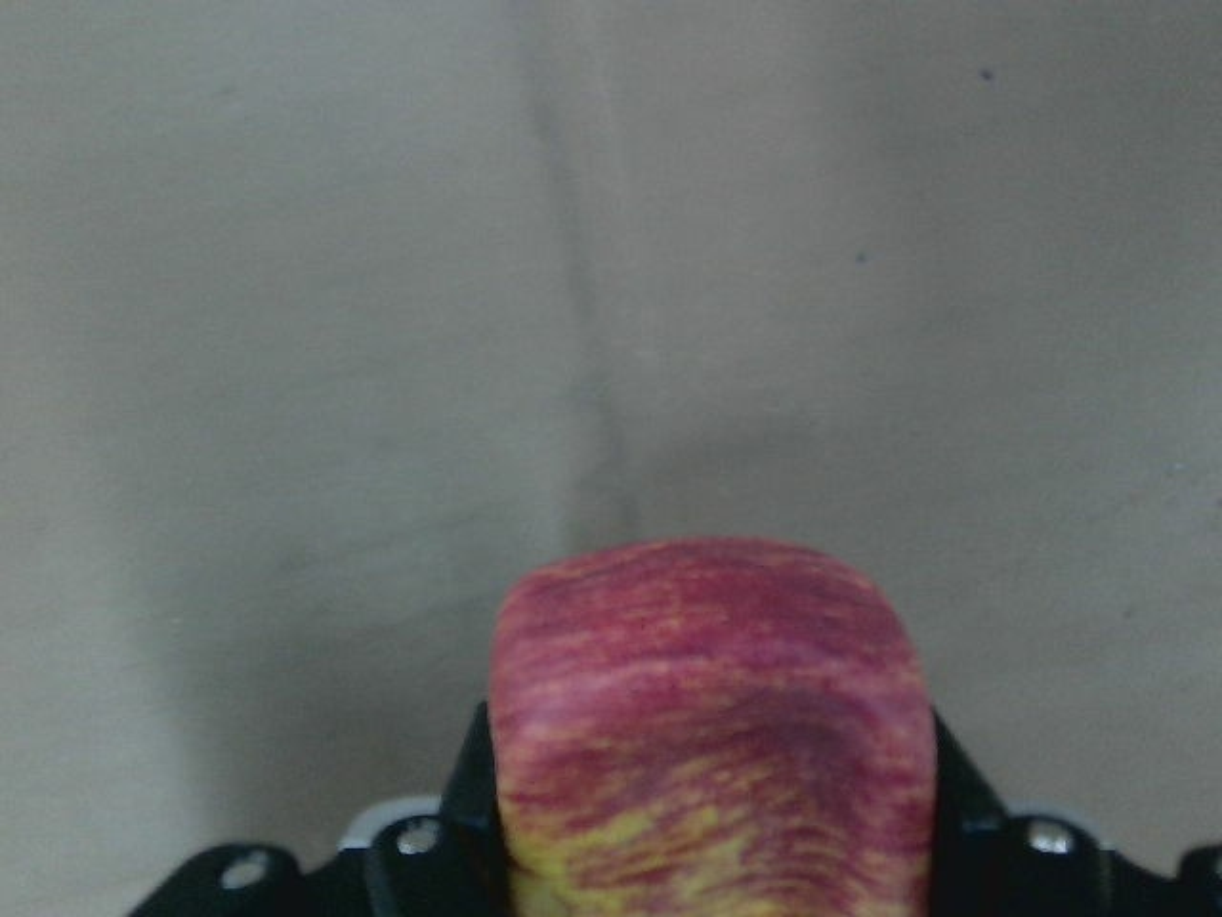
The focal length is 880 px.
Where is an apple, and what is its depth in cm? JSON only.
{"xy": [711, 715], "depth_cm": 12.1}
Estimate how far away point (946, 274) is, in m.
0.180
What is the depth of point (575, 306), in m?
0.180
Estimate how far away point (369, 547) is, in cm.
18.1
